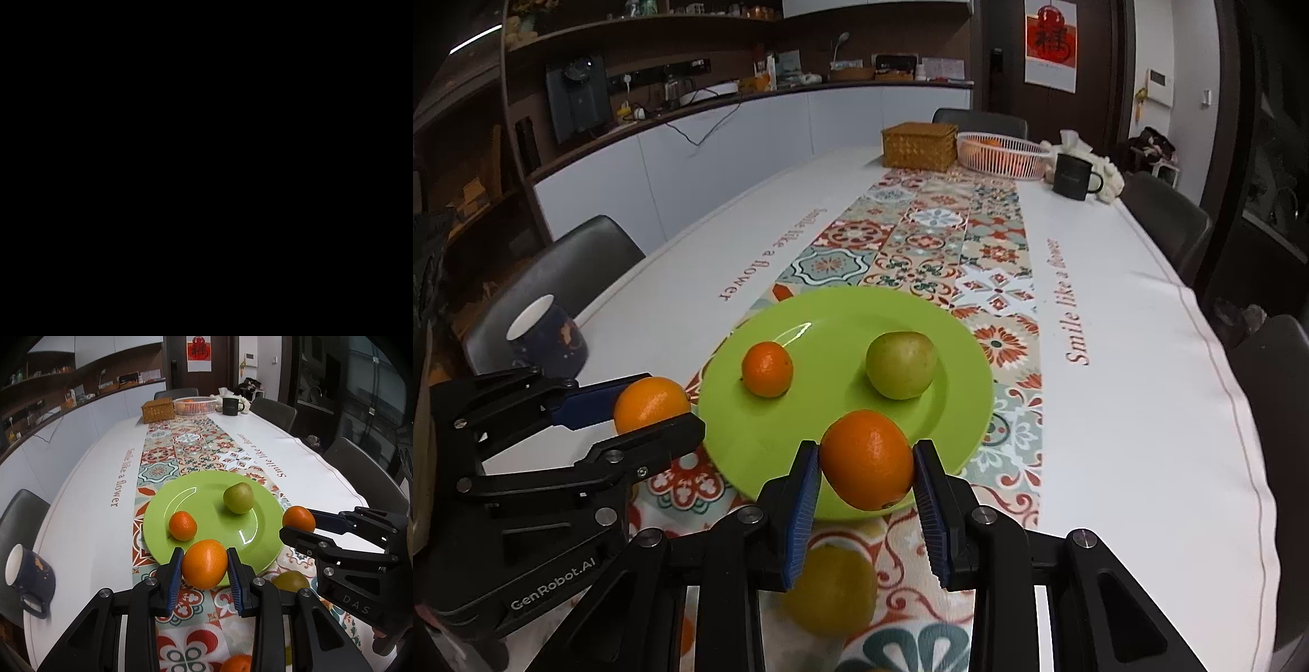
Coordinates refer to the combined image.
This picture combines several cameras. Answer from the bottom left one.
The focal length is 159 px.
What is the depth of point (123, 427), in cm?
69.1
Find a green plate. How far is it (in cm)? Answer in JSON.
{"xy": [214, 490], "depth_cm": 29.2}
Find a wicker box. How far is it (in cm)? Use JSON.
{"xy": [158, 409], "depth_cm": 63.4}
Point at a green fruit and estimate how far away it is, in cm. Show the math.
Pixel: (237, 501)
Edge pixels: (233, 485), (245, 513)
Size in pixels = √((245 − 233)² + (513 − 485)²) = 30 px
Physical size ≈ 4.7 cm
Depth = focal length × physical size / size in pixels = 159 × 4.7 / 30 = 24.9 cm
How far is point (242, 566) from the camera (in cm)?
9.6
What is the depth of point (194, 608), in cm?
16.4
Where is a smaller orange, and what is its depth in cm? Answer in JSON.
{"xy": [298, 518], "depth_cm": 12.6}
